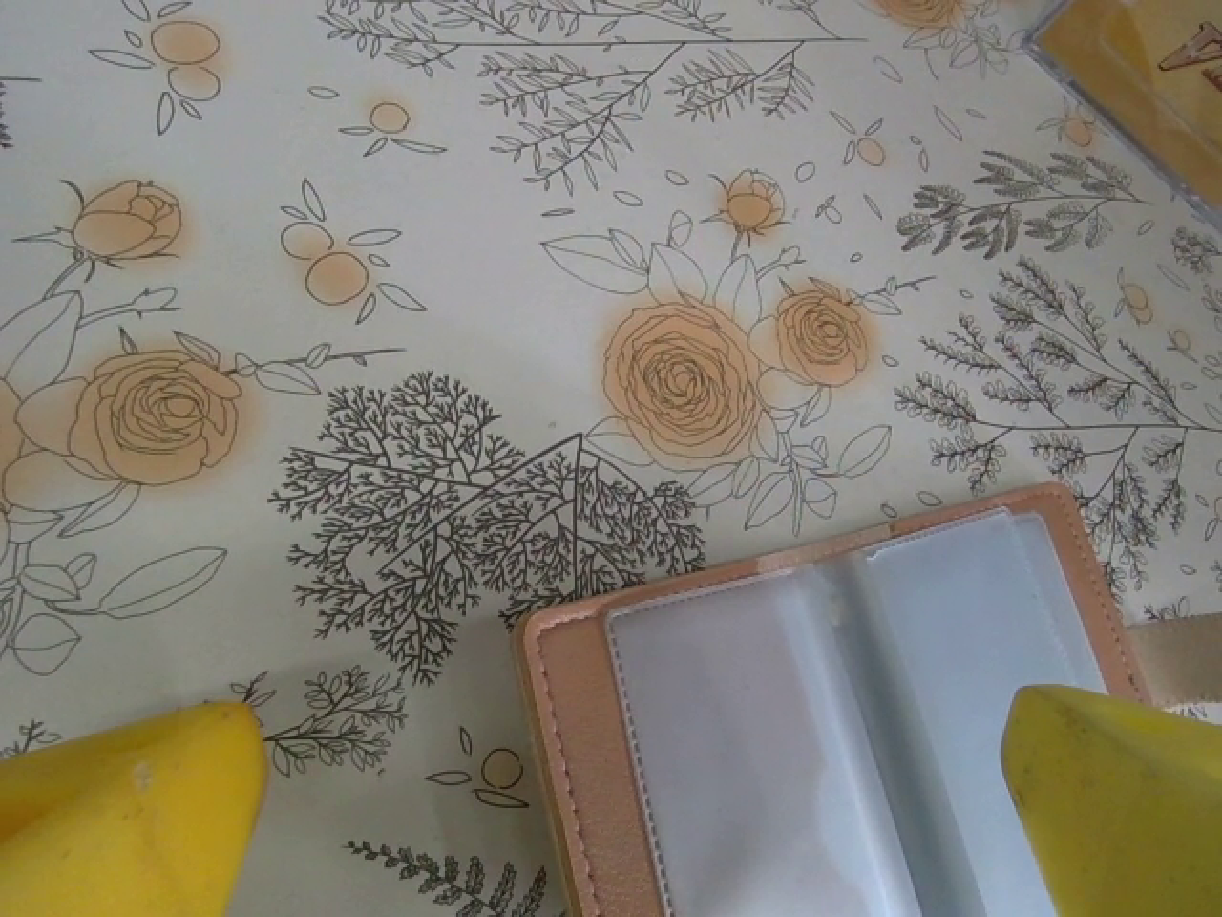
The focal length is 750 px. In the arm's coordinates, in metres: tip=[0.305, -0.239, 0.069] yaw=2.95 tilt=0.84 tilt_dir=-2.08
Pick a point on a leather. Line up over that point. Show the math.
Leather: at (566, 660)
Going straight down, the gripper lands at: (551, 729)
Offset right in the image ~ 0.003 m
Offset up in the image ~ 0.013 m
Image right, in the arm's axes = (cos(yaw), sin(yaw)) = (cos(2.95), sin(2.95)) = (-0.982, 0.190)
Image up, in the arm's axes = (-sin(yaw), cos(yaw)) = (-0.190, -0.982)
Move = offset right * image right + offset up * image up = 0.003 * (-0.982, 0.190) + 0.013 * (-0.190, -0.982) = (-0.005, -0.012) m
Goal = tip + move = (0.305, -0.239) + (-0.005, -0.012) = (0.300, -0.251) m
Length of the move = sqrt((-0.005)**2 + (-0.012)**2) = 0.013 m
Lined up before moving (within 0.02 m)? 0.013 < 0.02, so yes
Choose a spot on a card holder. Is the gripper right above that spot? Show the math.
Card holder: at (770, 730)
Going straight down, the gripper lands at: (551, 729)
Offset right in the image ~ 0.049 m
Offset up in the image ~ -0.001 m
Image right, in the arm's axes = (cos(yaw), sin(yaw)) = (cos(2.95), sin(2.95)) = (-0.982, 0.190)
Image up, in the arm's axes = (-sin(yaw), cos(yaw)) = (-0.190, -0.982)
Move = offset right * image right + offset up * image up = 0.049 * (-0.982, 0.190) + (-0.001) * (-0.190, -0.982) = (-0.048, 0.010) m
Goal = tip + move = (0.305, -0.239) + (-0.048, 0.010) = (0.257, -0.229) m
Length of the move = sqrt((-0.048)**2 + 0.010**2) = 0.049 m
Lined up (within 0.02 m)? 0.049 >= 0.02, so no
